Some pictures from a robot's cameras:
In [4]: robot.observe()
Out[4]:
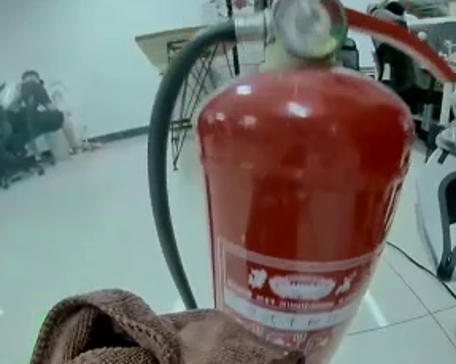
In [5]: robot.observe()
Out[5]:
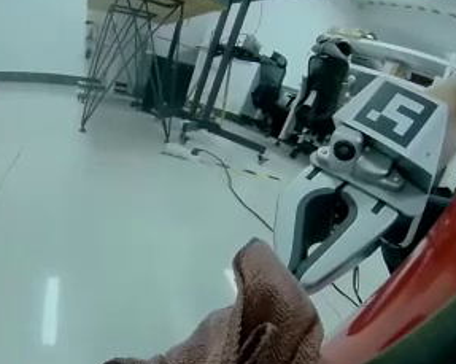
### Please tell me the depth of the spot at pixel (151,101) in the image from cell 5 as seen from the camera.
2.14 meters

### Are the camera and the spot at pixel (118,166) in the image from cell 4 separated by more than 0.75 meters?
yes

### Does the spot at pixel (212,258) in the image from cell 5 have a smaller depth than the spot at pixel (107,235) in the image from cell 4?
yes

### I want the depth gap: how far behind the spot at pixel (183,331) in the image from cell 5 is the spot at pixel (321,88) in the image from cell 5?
2.17 meters

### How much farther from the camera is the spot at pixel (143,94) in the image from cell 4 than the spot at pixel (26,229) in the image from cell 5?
2.85 meters

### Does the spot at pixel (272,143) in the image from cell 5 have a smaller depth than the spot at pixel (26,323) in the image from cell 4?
no

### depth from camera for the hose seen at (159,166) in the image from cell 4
0.18 meters

